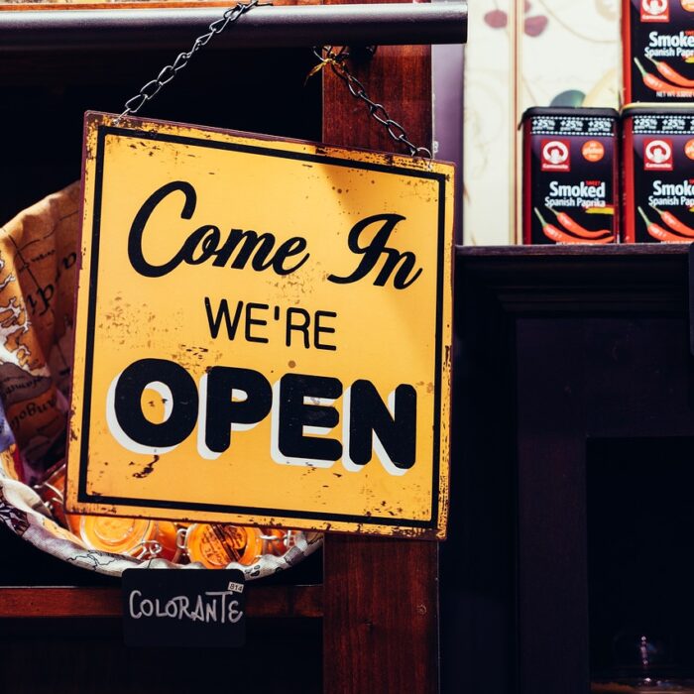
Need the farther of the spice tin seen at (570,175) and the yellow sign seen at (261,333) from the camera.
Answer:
The spice tin.
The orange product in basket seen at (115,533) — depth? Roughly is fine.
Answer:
~106 centimeters.
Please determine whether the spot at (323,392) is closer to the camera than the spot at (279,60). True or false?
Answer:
True.
